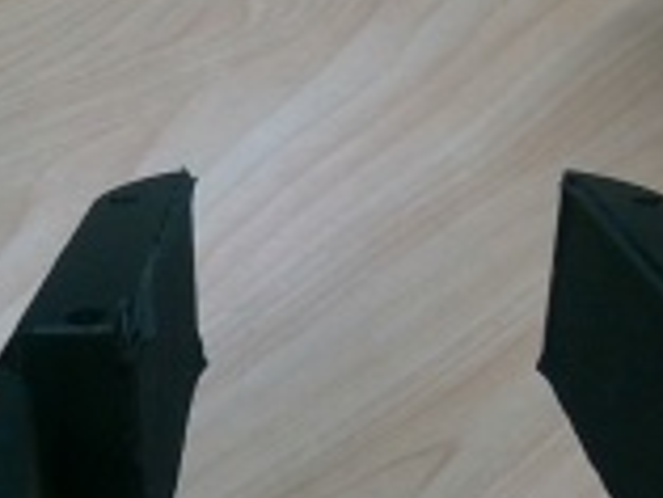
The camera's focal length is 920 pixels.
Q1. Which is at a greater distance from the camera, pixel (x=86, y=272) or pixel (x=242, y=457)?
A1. pixel (x=242, y=457)

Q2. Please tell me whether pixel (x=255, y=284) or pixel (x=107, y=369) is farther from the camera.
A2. Pixel (x=255, y=284) is further.

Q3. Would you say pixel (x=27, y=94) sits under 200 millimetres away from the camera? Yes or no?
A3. no

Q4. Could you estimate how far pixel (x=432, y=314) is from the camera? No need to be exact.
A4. It's 260 millimetres away.

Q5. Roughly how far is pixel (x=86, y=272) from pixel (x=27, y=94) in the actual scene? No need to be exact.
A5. ~211 millimetres

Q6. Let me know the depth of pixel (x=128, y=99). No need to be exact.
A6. Depth: 285 millimetres.

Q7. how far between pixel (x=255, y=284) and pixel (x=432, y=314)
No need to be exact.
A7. Approximately 51 millimetres.

